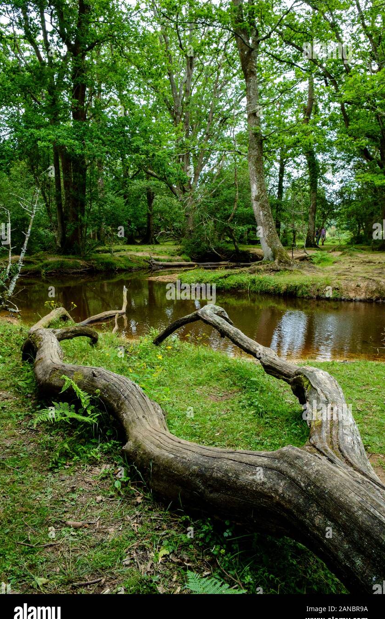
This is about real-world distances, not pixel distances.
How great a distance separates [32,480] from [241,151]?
59.3 feet

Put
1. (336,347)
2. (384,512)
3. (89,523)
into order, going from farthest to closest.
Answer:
1. (336,347)
2. (89,523)
3. (384,512)

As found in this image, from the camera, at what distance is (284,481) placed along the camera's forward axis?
2.35 meters

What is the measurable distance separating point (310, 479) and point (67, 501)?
1.95 meters

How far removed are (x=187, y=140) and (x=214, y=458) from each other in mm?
17688

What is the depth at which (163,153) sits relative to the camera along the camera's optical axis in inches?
697

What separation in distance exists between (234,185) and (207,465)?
24062 millimetres

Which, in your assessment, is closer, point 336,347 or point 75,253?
point 336,347

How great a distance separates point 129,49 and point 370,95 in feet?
41.1

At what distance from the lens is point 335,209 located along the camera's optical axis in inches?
1119

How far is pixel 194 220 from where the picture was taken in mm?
23832

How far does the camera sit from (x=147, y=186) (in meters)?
25.0

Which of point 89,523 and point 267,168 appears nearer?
point 89,523

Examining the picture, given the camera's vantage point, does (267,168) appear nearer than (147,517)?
No

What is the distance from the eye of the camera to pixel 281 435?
13.9 ft

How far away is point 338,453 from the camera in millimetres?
2846

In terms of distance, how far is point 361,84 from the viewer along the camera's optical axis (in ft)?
48.2

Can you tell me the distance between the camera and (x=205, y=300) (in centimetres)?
1599

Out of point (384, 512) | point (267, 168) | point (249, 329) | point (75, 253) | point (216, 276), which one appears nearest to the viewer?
point (384, 512)

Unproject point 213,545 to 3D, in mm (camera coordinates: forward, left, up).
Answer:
(2450, -150, -1698)

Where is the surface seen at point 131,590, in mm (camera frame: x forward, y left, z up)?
(2043, 371, -1693)

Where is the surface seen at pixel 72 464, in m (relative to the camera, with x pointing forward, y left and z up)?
(3.31, 1.17, -1.51)

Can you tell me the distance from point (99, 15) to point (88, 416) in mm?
21435
